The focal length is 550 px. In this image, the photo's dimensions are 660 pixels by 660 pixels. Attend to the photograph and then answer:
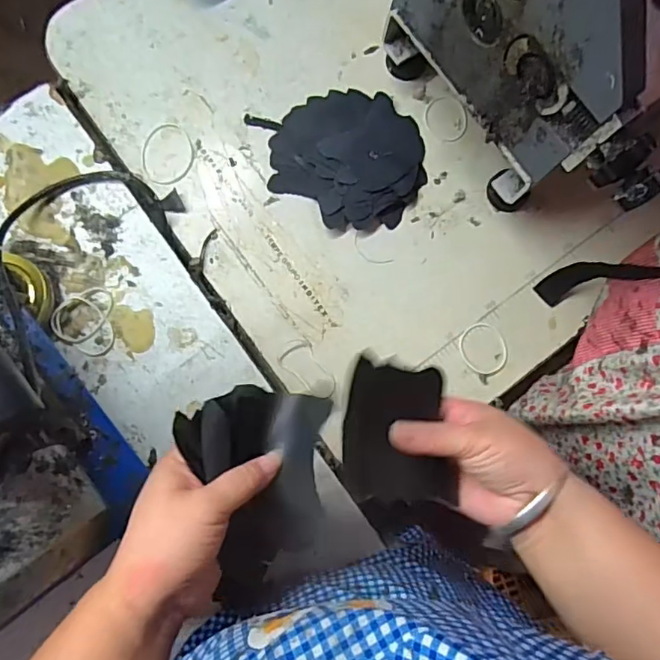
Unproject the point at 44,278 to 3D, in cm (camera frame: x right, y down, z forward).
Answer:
(-23.6, -4.2, 45.6)

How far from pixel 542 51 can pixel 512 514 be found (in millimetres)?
300

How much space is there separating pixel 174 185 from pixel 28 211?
0.12m

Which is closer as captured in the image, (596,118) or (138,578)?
(138,578)

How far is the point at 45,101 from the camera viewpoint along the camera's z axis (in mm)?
489

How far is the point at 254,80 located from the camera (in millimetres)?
534

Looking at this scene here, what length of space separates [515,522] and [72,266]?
40.0 cm

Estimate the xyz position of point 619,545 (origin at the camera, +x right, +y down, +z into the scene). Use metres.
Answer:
(0.164, 0.122, 0.313)

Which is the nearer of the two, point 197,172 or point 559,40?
point 559,40

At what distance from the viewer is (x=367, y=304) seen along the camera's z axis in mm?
510

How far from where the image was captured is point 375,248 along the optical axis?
20.43 inches

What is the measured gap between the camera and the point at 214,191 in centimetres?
51.5

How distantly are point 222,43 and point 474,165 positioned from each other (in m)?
0.27

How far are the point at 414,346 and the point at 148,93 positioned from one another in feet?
1.14

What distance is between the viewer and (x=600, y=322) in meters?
0.47

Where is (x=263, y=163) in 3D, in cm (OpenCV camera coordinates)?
(-6.3, -15.8, 52.3)

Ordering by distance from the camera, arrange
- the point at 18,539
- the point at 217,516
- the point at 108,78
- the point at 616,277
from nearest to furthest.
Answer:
1. the point at 18,539
2. the point at 217,516
3. the point at 616,277
4. the point at 108,78

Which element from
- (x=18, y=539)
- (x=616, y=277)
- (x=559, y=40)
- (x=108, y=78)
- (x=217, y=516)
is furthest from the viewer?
(x=108, y=78)

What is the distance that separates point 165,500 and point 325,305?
9.64 inches

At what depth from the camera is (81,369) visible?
18.29 inches

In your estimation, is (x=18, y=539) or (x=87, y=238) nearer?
(x=18, y=539)

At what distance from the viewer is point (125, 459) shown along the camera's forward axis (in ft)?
1.35

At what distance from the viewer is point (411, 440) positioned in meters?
0.34
